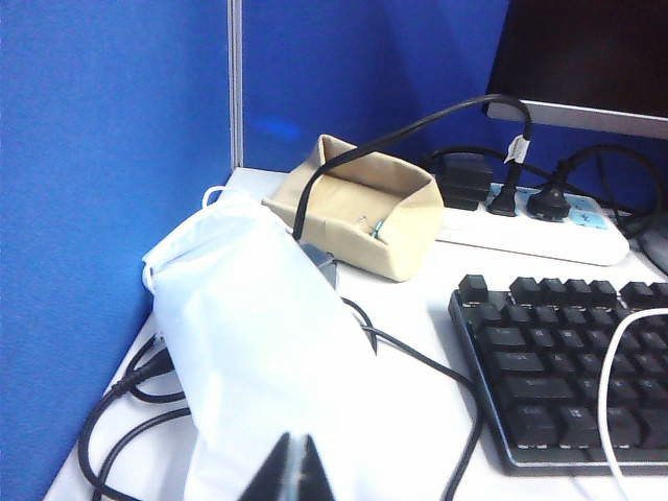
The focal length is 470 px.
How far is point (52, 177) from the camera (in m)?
0.206
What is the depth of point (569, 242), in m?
0.446
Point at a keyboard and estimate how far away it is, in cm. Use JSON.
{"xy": [534, 338], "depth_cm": 29.6}
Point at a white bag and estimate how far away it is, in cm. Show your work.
Position in the image: (272, 355)
Edge pixels: (175, 363), (360, 328)
Apparent size = sqrt((360 - 175)^2 + (363 - 328)^2) = 188 px
Real size: about 9.6 cm
Distance = focal length * real size / apparent size = 470 * 9.6 / 188 = 24.0 cm
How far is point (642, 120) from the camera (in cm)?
36.8
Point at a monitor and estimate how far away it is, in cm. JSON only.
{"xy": [586, 62], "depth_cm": 35.5}
